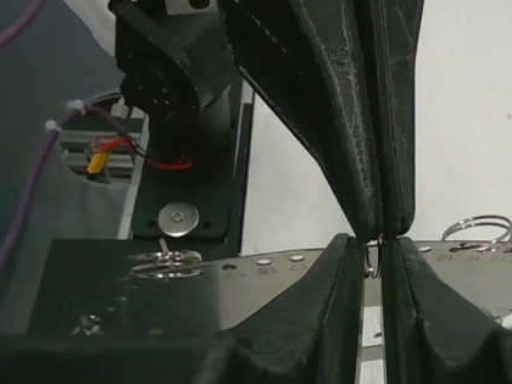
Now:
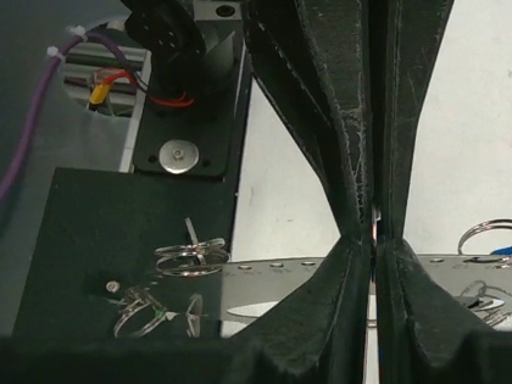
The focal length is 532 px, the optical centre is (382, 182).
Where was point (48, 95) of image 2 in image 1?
[45, 168]
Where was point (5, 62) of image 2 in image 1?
[4, 139]
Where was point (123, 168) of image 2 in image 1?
[122, 236]
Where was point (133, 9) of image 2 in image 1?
[127, 70]
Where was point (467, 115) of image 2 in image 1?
[470, 159]
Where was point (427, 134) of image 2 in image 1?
[431, 181]
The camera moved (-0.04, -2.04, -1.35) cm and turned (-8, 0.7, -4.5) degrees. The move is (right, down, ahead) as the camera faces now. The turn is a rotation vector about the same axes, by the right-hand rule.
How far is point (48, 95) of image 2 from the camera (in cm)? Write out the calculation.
Same point in image 1: (45, 168)
Lens distortion: small
Without the rotation = (45, 168) rotated by (8, -0.7, 4.5) degrees = (35, 65)
Disparity in y = 65 - 95 = -30 px
Pixels from centre = 65 - 182 = -117 px
Depth = (focal length · move down - pixels from centre · move ahead) / disparity = (532 · (-2.04) - (-117) · (-1.35)) / (-30) = (-1085.28 - 157.95) / (-30) = -1243.23 / (-30) = 41.4 cm
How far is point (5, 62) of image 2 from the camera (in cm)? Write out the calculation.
Same point in image 1: (4, 139)
Lens distortion: too large to triangulate
Depth ≈ 41.9 cm
